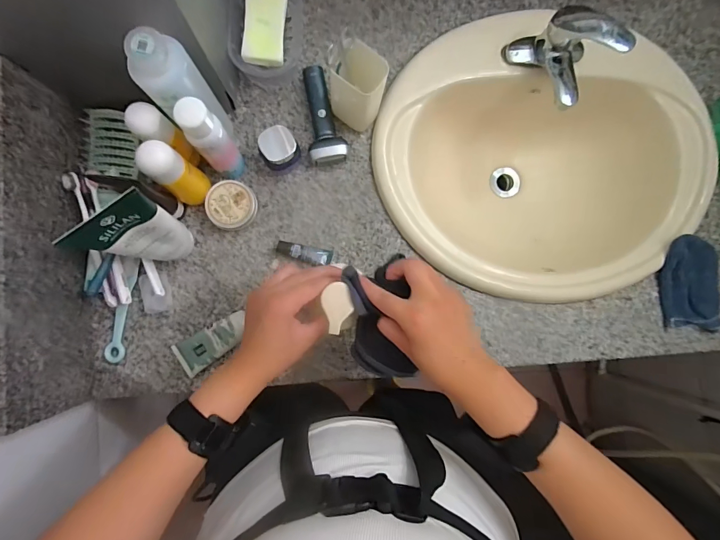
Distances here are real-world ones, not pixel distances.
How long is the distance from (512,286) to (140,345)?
55.3cm

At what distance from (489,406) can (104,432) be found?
558 mm

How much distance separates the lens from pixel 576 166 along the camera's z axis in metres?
0.66

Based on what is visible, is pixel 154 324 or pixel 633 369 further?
pixel 633 369

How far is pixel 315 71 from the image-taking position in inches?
22.83

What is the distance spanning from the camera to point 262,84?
1.953 ft

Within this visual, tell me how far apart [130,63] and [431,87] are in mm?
409

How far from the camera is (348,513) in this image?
0.32m

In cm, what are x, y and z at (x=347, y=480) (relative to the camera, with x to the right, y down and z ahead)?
(-1.1, 18.8, 35.2)

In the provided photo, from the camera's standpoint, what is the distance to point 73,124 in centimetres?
54.1

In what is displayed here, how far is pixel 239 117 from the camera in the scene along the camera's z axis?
59.0 cm

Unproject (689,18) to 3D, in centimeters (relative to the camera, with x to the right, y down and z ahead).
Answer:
(52.5, -40.0, 62.8)

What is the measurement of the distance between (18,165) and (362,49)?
42.0cm

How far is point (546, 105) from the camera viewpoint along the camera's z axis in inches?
25.44

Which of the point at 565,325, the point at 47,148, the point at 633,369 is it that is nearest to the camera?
the point at 47,148

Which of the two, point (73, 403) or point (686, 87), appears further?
point (686, 87)

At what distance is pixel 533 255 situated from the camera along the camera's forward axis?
0.74 m

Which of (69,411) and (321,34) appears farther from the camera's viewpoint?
(321,34)

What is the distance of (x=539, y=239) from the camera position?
0.73 meters

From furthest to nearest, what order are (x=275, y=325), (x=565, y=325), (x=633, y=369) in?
(x=633, y=369), (x=565, y=325), (x=275, y=325)

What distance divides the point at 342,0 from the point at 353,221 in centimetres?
35.0

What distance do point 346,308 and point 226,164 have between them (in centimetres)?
29.2

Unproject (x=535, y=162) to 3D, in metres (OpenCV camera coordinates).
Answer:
(0.311, -0.190, 0.700)
